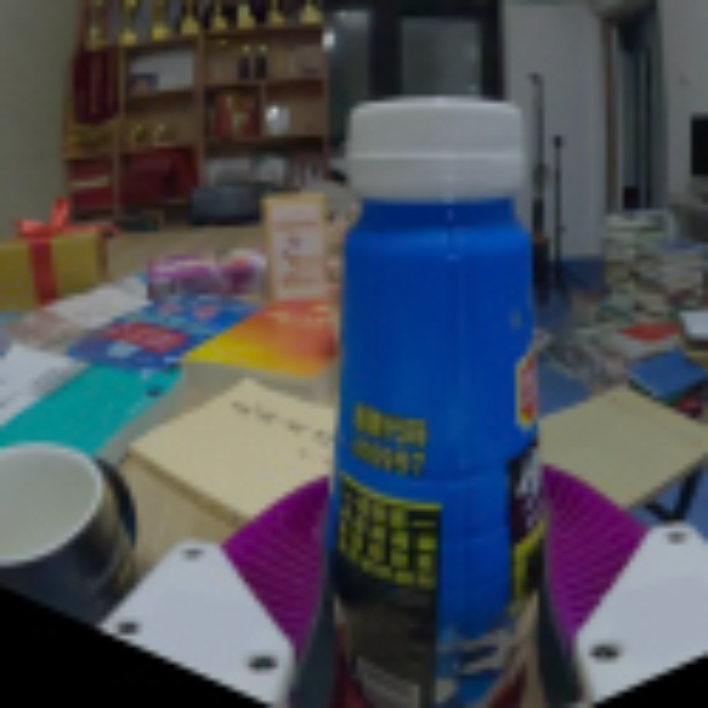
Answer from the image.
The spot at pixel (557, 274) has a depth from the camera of 350.2 centimeters.
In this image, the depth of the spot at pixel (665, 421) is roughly 87.9 centimeters.
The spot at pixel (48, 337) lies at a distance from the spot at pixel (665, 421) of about 109.7 centimeters.
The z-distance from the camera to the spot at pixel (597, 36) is 297.0 centimeters.
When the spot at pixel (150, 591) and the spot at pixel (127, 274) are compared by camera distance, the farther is the spot at pixel (127, 274).
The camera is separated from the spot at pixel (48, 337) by 54.7 centimeters.
